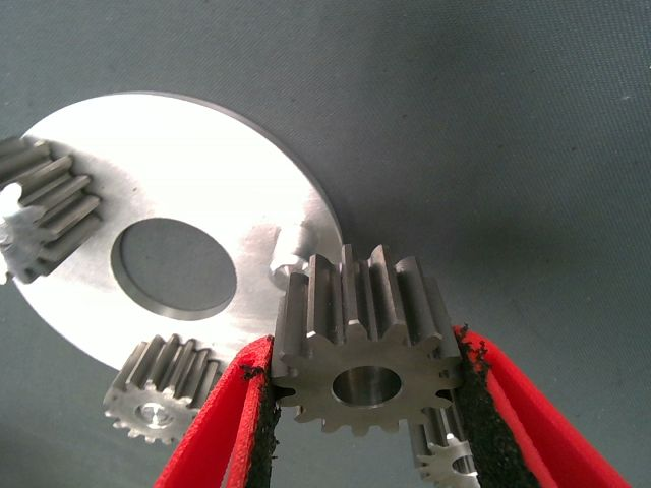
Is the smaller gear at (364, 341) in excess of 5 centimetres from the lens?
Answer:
yep
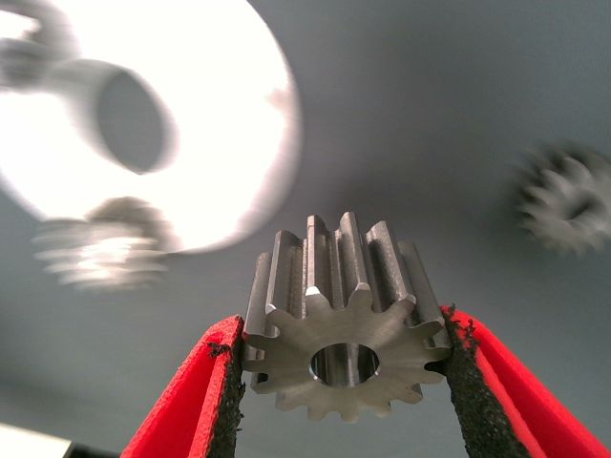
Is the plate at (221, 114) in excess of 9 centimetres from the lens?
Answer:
yep
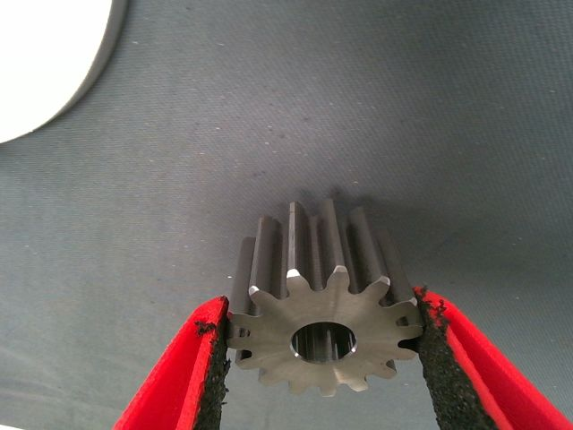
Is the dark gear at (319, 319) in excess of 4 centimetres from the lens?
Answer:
yep
